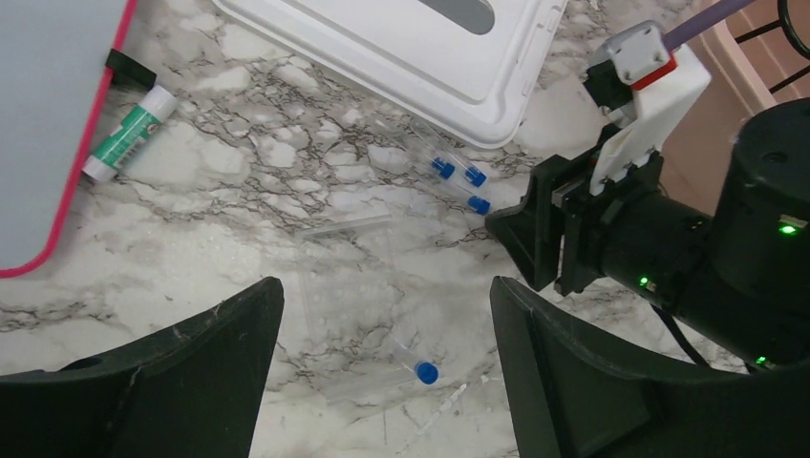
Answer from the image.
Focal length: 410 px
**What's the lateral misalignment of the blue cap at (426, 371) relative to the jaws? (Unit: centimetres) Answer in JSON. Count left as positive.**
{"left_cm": -1.9}

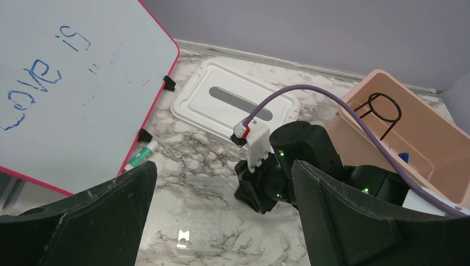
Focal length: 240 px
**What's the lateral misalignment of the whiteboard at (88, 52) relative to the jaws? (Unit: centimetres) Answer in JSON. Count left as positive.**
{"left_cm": 25.4}

